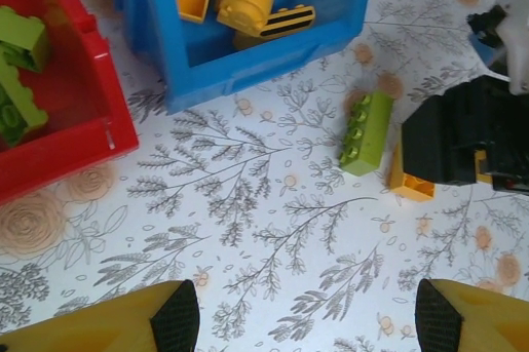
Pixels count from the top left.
Q1. Should someone behind the camera, looking the same way, grab the green lego near (366,132) with their right or left hand if they want to reach across their body?
A1. left

Q2. In an upside-down mirrored copy of this picture, flipped only top to bottom, which half holds the green lego near (366,132): right or left?
A2. right

